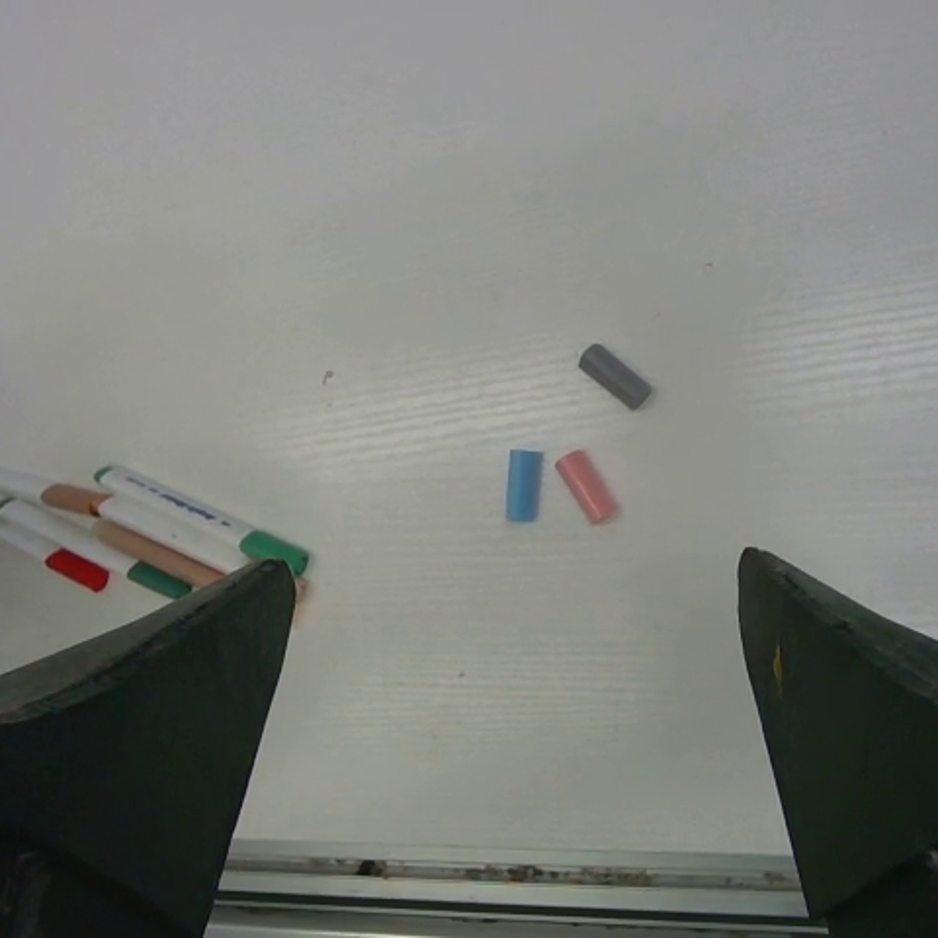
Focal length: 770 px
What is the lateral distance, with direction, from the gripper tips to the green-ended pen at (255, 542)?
left by 12.6 cm
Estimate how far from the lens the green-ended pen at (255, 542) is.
35.8 cm
